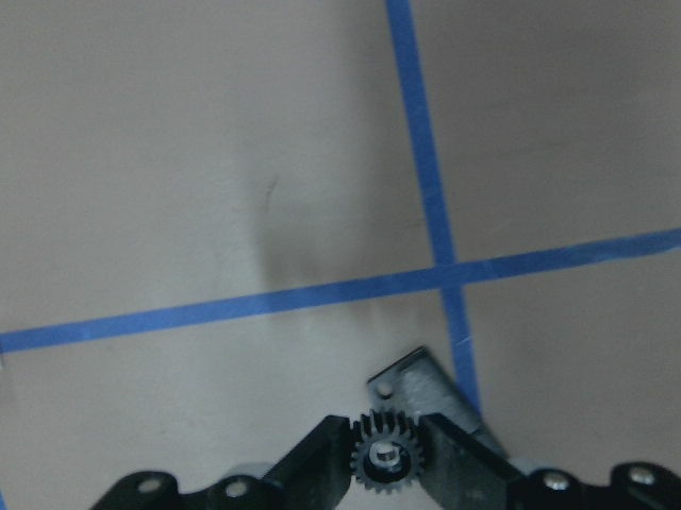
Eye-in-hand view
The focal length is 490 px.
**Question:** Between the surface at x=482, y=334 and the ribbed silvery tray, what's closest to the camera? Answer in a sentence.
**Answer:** I can't find the ribbed silvery tray in this picture.

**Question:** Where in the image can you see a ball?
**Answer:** I don't see any ball in this image.

**Question:** Find a small black bearing gear. Give the pixel, then the depth in cm.
**Answer:** x=386, y=458, 12.3cm

